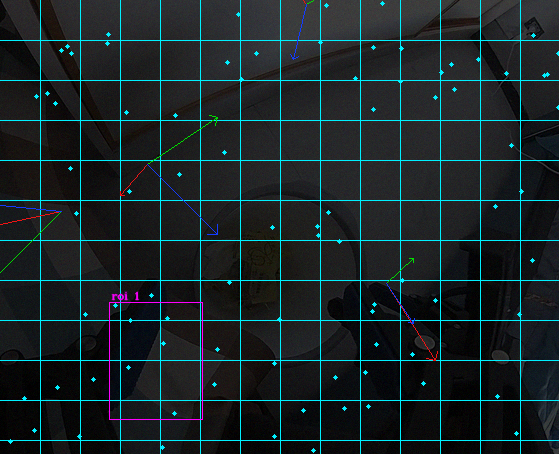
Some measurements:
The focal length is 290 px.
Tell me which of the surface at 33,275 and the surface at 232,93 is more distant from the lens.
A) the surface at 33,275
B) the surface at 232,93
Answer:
B
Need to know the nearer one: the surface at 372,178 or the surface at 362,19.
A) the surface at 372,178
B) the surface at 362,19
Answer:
B
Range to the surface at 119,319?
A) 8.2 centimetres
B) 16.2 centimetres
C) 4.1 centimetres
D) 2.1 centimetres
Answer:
A
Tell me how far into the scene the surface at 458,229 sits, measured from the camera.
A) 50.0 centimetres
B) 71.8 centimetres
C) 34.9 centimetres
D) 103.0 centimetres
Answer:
B
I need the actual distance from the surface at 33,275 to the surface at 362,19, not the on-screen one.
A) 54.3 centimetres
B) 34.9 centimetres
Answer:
A
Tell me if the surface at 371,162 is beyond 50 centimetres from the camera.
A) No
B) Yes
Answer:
B
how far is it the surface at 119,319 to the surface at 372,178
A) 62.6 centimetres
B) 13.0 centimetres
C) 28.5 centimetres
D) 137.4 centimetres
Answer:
A
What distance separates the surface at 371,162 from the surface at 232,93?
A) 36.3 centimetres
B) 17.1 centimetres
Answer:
A
